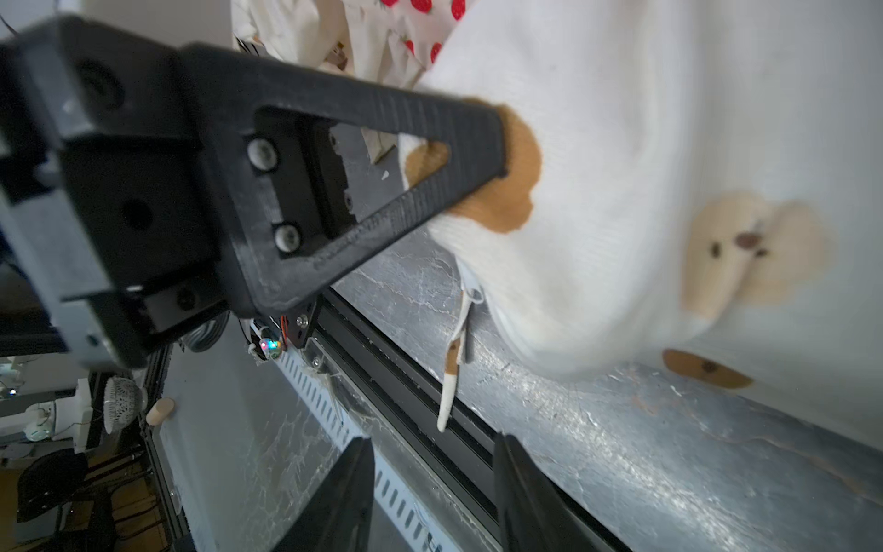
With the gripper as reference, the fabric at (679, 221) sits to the right.
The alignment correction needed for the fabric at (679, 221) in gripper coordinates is 5.7 cm right and 6.6 cm up.
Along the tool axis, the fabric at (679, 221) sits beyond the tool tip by 0.8 cm.
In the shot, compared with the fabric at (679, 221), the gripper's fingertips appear lower.
